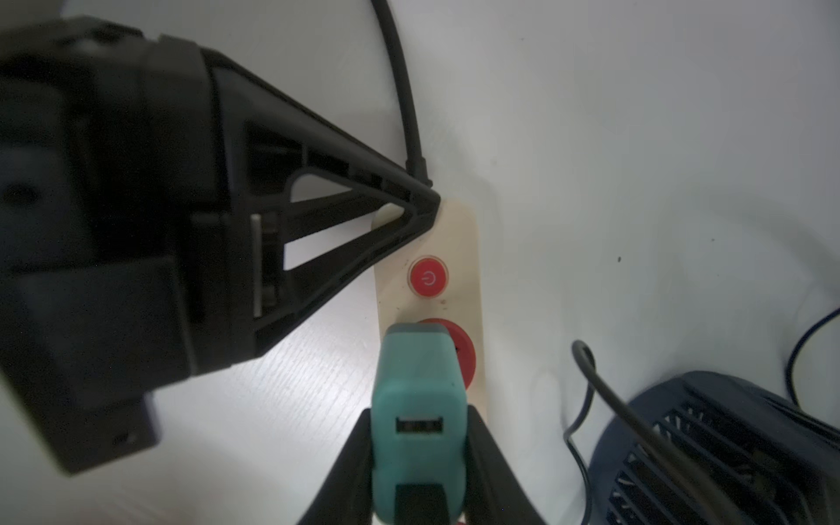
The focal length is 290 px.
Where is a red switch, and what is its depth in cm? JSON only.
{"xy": [427, 276], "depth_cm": 12.4}
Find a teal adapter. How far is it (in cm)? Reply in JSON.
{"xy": [418, 407], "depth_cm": 7.4}
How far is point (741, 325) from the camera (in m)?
0.17
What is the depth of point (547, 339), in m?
0.16
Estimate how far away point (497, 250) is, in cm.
15.5
